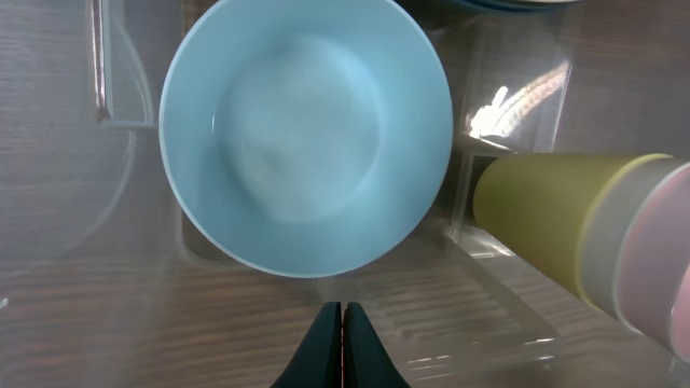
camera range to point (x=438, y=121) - 0.164m
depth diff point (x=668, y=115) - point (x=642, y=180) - 0.140m
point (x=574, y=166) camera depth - 0.171m
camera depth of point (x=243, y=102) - 0.172m
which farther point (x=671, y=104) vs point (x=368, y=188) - point (x=671, y=104)
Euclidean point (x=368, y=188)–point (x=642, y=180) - 0.119m
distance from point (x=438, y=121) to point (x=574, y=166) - 0.072m
